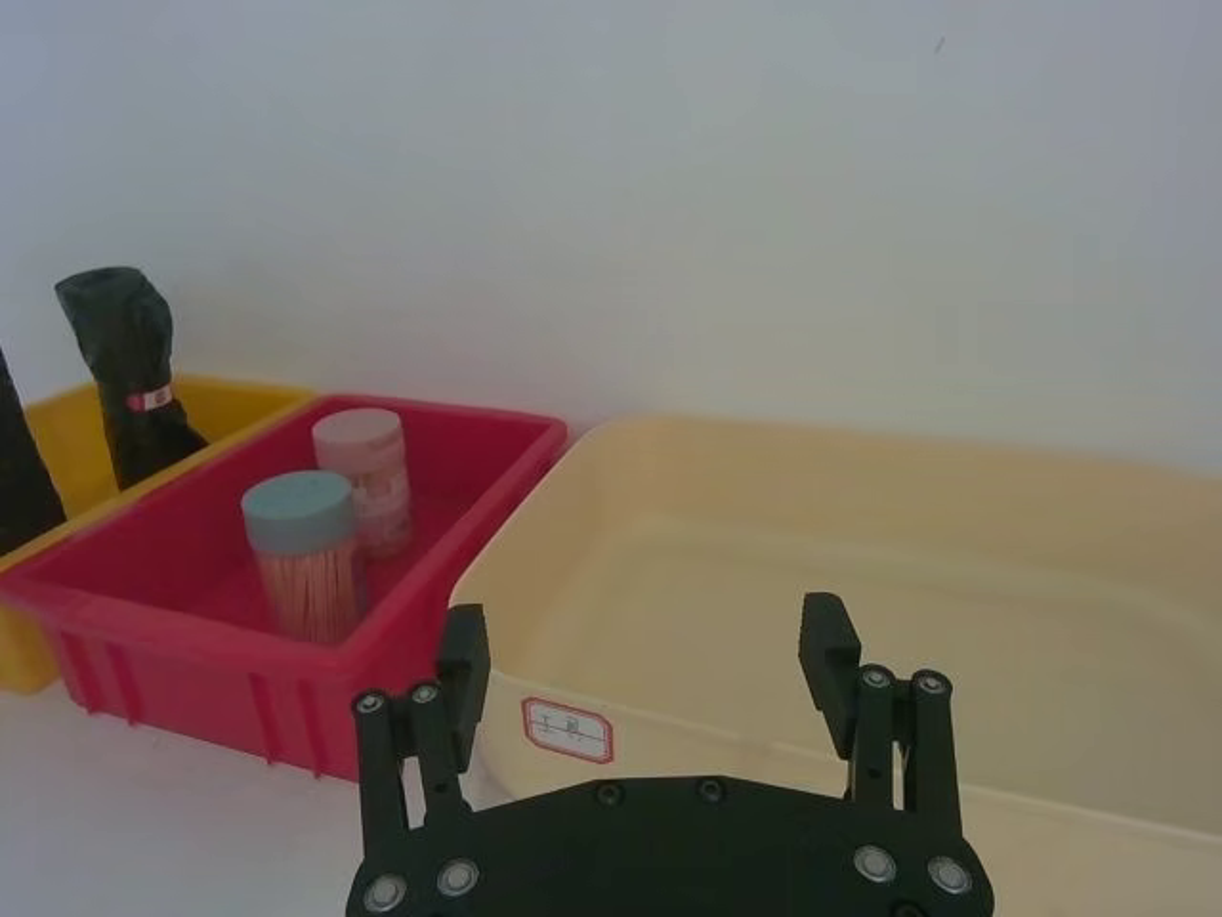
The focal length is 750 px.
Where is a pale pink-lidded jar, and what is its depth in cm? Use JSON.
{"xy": [358, 444], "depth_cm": 41.1}
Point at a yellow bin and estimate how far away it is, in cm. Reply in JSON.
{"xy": [226, 411], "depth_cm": 52.8}
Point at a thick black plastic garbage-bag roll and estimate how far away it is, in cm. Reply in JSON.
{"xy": [117, 310], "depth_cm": 41.6}
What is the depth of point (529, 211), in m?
0.43
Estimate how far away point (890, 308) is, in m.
0.40
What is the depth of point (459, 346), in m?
0.48
